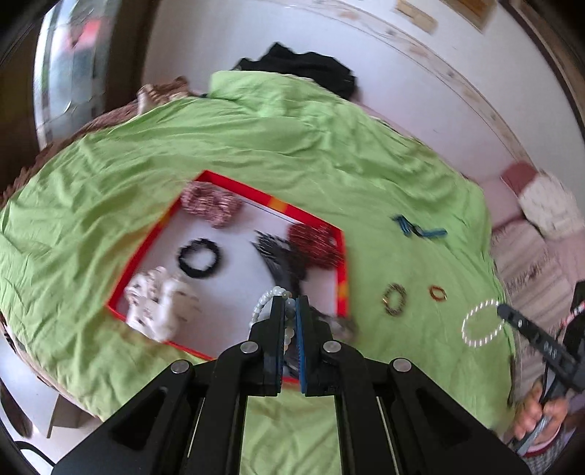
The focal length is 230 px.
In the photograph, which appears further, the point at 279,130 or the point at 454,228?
the point at 454,228

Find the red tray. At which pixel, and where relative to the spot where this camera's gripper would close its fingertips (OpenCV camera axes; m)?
(342, 270), offset (0.078, 0.006, 0.205)

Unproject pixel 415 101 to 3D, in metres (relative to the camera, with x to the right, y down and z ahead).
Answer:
(0.515, -0.587, 0.680)

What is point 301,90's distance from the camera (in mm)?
557

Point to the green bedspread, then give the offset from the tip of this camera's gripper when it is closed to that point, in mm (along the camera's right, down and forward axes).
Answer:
[328,154], offset (108, -289, 463)

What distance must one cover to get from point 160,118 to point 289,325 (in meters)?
0.565

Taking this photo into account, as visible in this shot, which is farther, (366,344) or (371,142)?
(371,142)

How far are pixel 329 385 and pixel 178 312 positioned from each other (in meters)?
0.160

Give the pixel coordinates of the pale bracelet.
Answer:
(290, 307)

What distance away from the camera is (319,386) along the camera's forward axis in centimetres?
6.2

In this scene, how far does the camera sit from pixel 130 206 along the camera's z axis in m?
0.263

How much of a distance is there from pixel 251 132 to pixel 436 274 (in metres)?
0.586

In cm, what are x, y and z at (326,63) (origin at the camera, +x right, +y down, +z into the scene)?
(12.6, -63.7, 59.8)

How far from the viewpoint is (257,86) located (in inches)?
21.02

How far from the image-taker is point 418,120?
2.408ft

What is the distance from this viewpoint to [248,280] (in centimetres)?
27.8

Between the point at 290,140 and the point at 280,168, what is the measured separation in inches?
4.33

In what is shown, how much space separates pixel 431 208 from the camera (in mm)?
634

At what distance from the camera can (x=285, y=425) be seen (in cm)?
17.4

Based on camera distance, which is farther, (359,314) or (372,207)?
(372,207)
